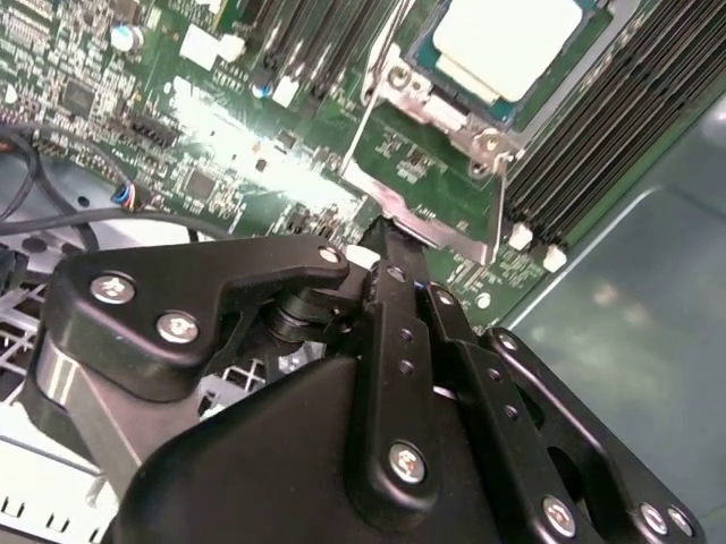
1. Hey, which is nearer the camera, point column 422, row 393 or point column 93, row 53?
point column 422, row 393
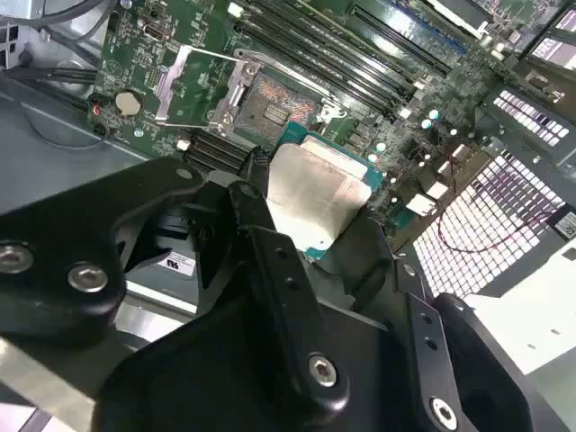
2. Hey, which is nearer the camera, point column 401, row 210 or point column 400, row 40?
point column 400, row 40
